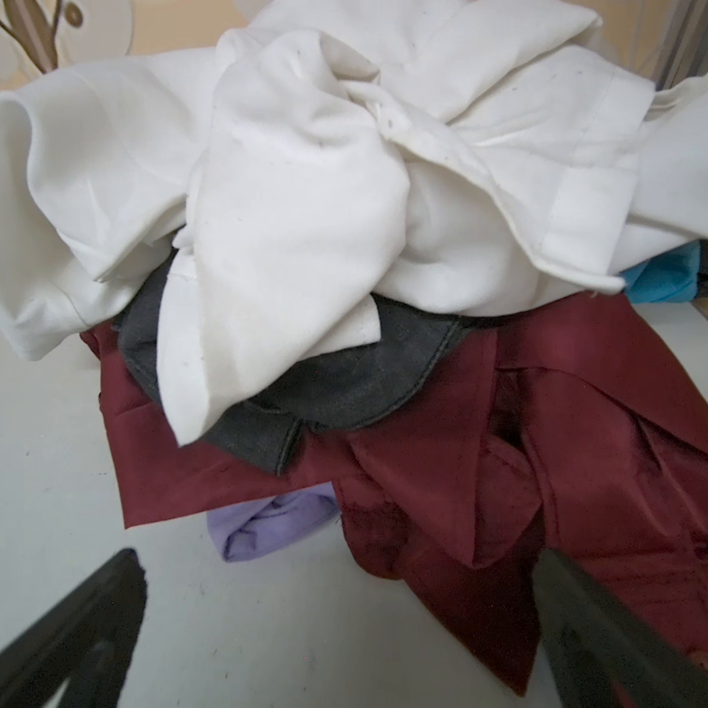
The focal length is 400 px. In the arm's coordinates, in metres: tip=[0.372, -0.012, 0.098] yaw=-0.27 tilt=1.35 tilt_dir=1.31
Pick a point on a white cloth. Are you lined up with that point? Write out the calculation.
White cloth: at (311, 184)
Spot straight below the gripper: (337, 683)
Offset right in the image ≈ -0.002 m
Offset up in the image ≈ 0.078 m
Image right, in the arm's axes = (cos(yaw), sin(yaw)) = (cos(-0.27), sin(-0.27)) = (0.964, -0.267)
Image up, in the arm's axes = (-sin(yaw), cos(yaw)) = (0.267, 0.964)
Move = offset right * image right + offset up * image up = -0.002 * (0.964, -0.267) + 0.078 * (0.267, 0.964) = (0.019, 0.076) m
Goal = tip + move = (0.372, -0.012) + (0.019, 0.076) = (0.391, 0.064) m
Distance to move = sqrt(0.019^2 + 0.076^2) = 0.078 m
Lined up (within 0.02 m)? 0.078 >= 0.02, so no
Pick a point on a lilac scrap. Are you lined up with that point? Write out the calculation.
Lilac scrap: at (268, 521)
Spot straight below the gripper: (337, 683)
Offset right in the image ≈ -0.029 m
Offset up in the image ≈ 0.052 m
Image right, in the arm's axes = (cos(yaw), sin(yaw)) = (cos(-0.27), sin(-0.27)) = (0.964, -0.267)
Image up, in the arm's axes = (-sin(yaw), cos(yaw)) = (0.267, 0.964)
Move = offset right * image right + offset up * image up = -0.029 * (0.964, -0.267) + 0.052 * (0.267, 0.964) = (-0.014, 0.058) m
Goal = tip + move = (0.372, -0.012) + (-0.014, 0.058) = (0.358, 0.046) m
Distance to move = sqrt((-0.014)^2 + 0.058^2) = 0.060 m
Lined up (within 0.02 m)? 0.060 >= 0.02, so no
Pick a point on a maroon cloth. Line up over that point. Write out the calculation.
Maroon cloth: at (587, 441)
Spot straight below the gripper: (337, 683)
Offset right in the image ≈ 0.097 m
Offset up in the image ≈ 0.052 m
Image right, in the arm's axes = (cos(yaw), sin(yaw)) = (cos(-0.27), sin(-0.27)) = (0.964, -0.267)
Image up, in the arm's axes = (-sin(yaw), cos(yaw)) = (0.267, 0.964)
Move = offset right * image right + offset up * image up = 0.097 * (0.964, -0.267) + 0.052 * (0.267, 0.964) = (0.107, 0.024) m
Goal = tip + move = (0.372, -0.012) + (0.107, 0.024) = (0.479, 0.012) m
Distance to move = sqrt(0.107^2 + 0.024^2) = 0.110 m
Lined up before the move (within 0.02 m)? 0.110 >= 0.02, so no
